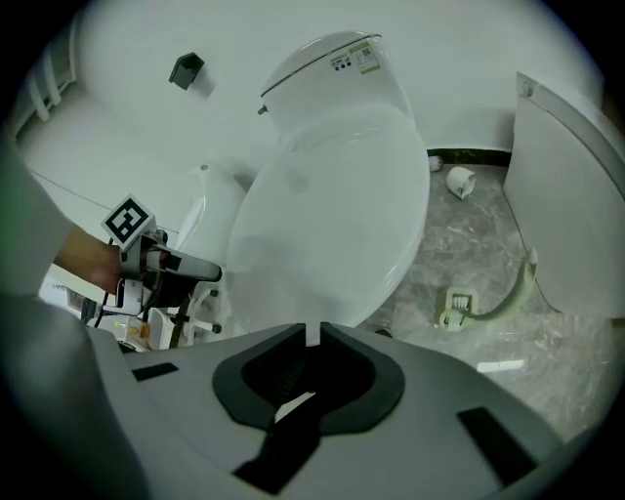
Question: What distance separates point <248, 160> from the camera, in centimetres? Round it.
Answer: 93 cm

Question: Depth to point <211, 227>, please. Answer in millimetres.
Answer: 801 mm

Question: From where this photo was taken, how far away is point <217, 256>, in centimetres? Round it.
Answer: 92 cm

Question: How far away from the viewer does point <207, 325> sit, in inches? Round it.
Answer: 31 in

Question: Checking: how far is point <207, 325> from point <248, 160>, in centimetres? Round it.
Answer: 119 cm

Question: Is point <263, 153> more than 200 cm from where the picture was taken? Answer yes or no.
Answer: no

